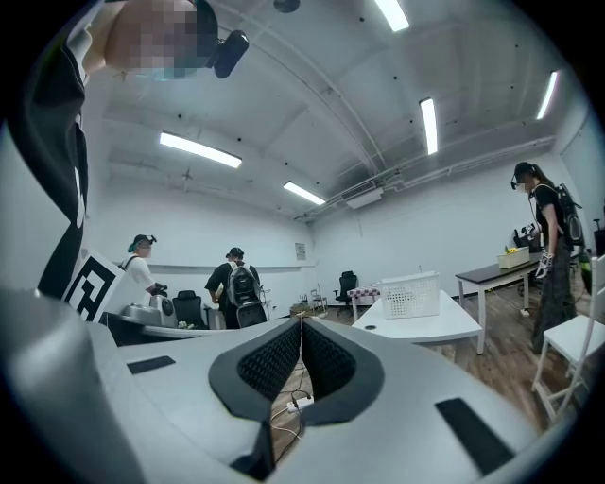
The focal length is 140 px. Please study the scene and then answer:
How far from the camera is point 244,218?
3.442m

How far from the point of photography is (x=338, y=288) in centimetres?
434.9

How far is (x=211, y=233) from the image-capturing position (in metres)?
2.774

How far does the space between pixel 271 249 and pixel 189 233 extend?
2041 mm

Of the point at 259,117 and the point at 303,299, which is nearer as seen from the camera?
the point at 259,117

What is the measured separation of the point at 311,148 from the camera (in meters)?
2.558

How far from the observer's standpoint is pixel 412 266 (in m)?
3.031

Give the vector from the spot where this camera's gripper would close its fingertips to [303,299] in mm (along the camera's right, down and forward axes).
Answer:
(45, 1600, 4158)

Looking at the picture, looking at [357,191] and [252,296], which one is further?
[357,191]

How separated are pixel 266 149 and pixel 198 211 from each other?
190.7cm

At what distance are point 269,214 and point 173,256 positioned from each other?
266.8 cm

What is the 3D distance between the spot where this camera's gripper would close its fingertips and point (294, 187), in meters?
2.861

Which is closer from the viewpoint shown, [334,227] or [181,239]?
[181,239]

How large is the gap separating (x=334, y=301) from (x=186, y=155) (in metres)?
5.272

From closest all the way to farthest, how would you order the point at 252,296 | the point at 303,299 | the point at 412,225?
the point at 252,296, the point at 412,225, the point at 303,299

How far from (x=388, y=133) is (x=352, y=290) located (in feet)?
10.782

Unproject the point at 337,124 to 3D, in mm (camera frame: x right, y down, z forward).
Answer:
(608, -2099, 1989)

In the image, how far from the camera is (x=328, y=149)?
8.617 ft

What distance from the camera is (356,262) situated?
4.066m

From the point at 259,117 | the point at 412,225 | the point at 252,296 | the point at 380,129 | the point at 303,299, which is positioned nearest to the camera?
the point at 252,296

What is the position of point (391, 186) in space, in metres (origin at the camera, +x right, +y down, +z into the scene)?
(2.187, -1.453, 3.028)

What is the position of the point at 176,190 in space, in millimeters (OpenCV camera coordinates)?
(-2669, -1171, 2320)

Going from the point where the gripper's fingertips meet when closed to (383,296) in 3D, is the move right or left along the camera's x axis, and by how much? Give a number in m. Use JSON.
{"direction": "right", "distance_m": 0.462}

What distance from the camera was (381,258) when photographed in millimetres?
3595

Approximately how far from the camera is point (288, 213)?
432.5 centimetres

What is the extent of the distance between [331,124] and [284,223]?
2973 millimetres

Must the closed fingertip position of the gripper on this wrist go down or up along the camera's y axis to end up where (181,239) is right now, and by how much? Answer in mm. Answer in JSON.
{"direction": "up", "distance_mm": 175}
